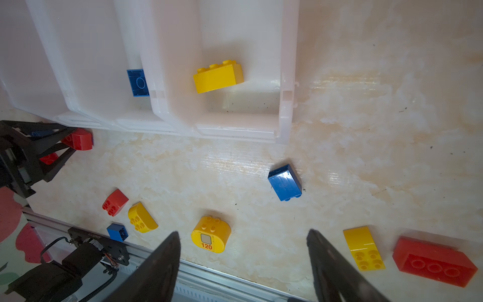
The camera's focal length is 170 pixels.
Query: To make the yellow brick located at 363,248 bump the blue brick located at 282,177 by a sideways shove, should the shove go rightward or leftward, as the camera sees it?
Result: Leftward.
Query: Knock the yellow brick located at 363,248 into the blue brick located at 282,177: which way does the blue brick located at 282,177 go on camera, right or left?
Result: Left.
